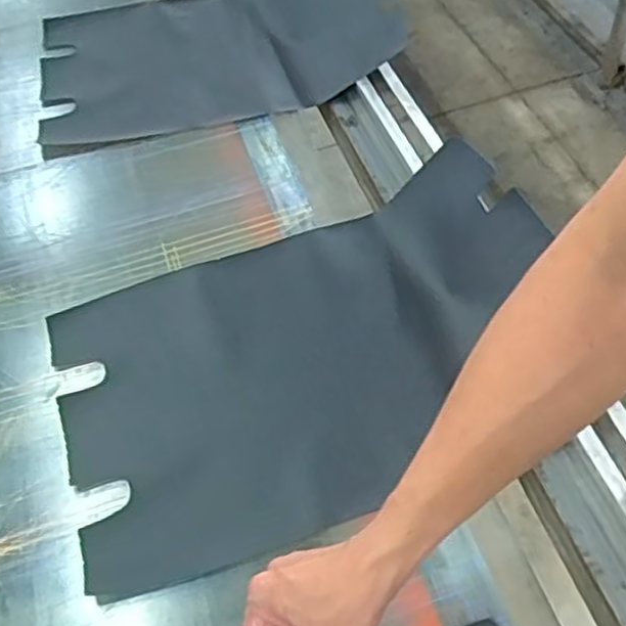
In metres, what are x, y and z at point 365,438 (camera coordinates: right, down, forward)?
(0.047, 0.110, 0.663)

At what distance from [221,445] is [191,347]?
10.9 centimetres

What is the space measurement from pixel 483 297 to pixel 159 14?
0.708 meters

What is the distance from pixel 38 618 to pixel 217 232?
16.11 inches

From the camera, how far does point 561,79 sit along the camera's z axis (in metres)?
2.181

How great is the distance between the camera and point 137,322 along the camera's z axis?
755mm

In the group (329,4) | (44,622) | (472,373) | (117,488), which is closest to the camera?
(472,373)

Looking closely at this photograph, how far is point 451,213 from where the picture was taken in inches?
29.13

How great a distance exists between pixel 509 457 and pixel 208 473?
30.6cm

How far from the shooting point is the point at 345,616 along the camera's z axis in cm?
48.2

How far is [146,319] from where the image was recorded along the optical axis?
2.480 feet

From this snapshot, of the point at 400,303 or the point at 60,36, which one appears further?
the point at 60,36

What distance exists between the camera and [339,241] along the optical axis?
2.608ft

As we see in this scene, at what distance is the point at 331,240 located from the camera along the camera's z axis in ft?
2.618

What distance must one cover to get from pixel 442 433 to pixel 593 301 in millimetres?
122

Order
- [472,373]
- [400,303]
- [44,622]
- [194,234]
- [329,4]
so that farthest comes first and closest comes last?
[329,4]
[194,234]
[400,303]
[44,622]
[472,373]

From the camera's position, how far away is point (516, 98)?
213.3 centimetres

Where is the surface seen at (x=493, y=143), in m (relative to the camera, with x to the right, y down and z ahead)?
(0.492, -0.462, 2.017)

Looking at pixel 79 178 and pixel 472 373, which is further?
pixel 79 178

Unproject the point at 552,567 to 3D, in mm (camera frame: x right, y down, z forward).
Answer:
(411, 435, 1282)

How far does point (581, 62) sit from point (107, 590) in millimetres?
2122

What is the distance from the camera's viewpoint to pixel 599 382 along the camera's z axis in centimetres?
41.2

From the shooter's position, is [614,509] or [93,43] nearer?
[614,509]
